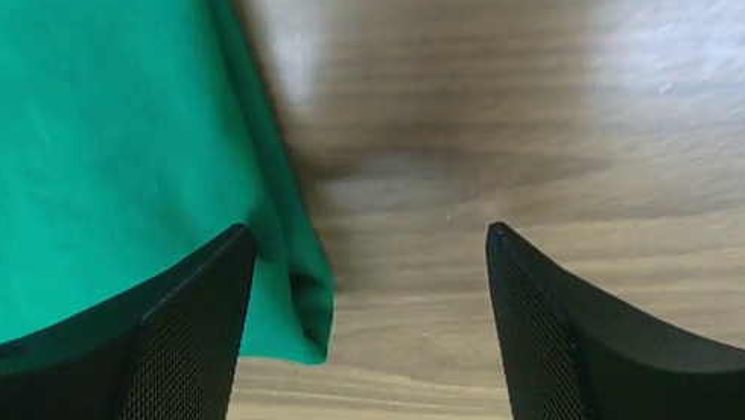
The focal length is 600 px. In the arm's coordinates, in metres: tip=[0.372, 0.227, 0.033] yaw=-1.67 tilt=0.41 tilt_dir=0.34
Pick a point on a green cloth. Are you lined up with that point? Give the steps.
Green cloth: at (87, 125)
Spot straight below the gripper: (379, 201)
Gap right in the picture ≈ -0.070 m
Gap up in the picture ≈ 0.026 m
Picture right, in the arm's axes = (cos(yaw), sin(yaw)) = (cos(-1.67), sin(-1.67)) = (-0.099, -0.995)
Picture up, in the arm's axes = (-sin(yaw), cos(yaw)) = (0.995, -0.099)
Move = gap right × picture right + gap up × picture up = -0.070 × (-0.099, -0.995) + 0.026 × (0.995, -0.099) = (0.033, 0.067) m
Goal = tip + move = (0.372, 0.227) + (0.033, 0.067) = (0.405, 0.294) m
Length of the move = √(0.033² + 0.067²) = 0.075 m
Lined up (within 0.02 m)? 0.075 ≥ 0.02, so no
